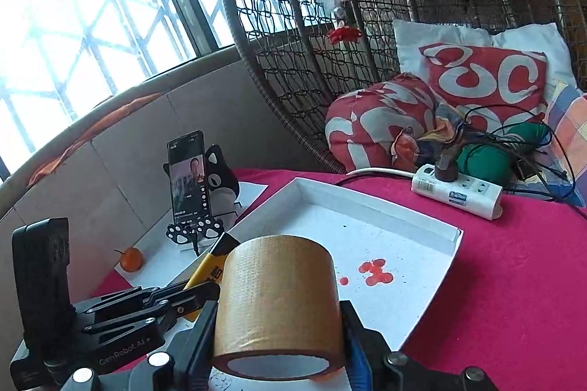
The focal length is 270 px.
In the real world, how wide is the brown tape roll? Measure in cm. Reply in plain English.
Side to side, the width of the brown tape roll is about 4.6 centimeters.
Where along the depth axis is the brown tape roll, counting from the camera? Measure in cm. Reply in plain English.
The brown tape roll sits 8.6 centimeters from the camera.
